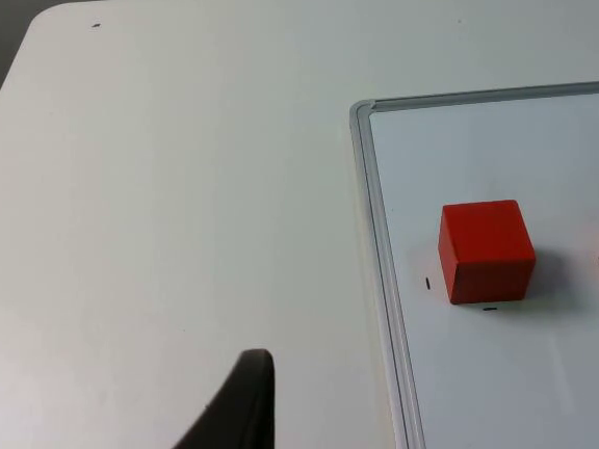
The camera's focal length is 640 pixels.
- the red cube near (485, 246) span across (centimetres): 6
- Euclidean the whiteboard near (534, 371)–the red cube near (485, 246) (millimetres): 85
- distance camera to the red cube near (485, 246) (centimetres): 41
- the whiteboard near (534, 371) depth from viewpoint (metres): 0.41
